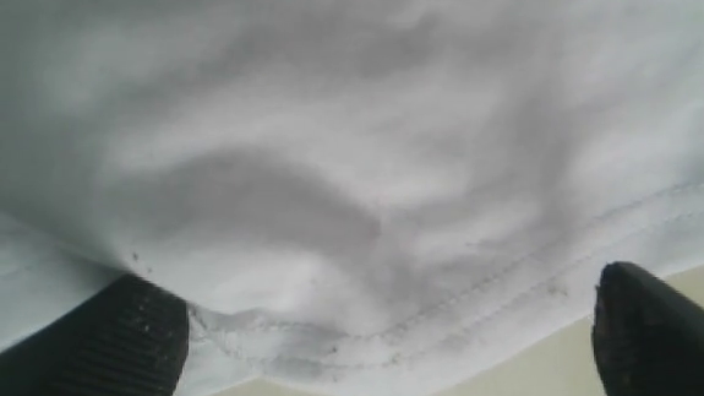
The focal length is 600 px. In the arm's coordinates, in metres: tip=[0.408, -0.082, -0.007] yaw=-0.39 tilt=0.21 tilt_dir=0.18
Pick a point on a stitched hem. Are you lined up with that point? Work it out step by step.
Stitched hem: pixel (491, 294)
Going straight down, the gripper lands at: (378, 274)
Error right in the image ≈ 0.026 m
Error up in the image ≈ -0.007 m
Image right, in the arm's axes = (cos(yaw), sin(yaw)) = (cos(-0.39), sin(-0.39)) = (0.925, -0.380)
Image up, in the arm's axes = (-sin(yaw), cos(yaw)) = (0.380, 0.925)
Move = error right × image right + error up × image up = 0.026 × (0.925, -0.380) + (-0.007) × (0.380, 0.925) = (0.021, -0.016) m
Goal = tip + move = (0.408, -0.082) + (0.021, -0.016) = (0.429, -0.098) m
Length of the move = √(0.021² + (-0.016)²) = 0.026 m
Lined up (within 0.02 m)? 0.026 ≥ 0.02, so no
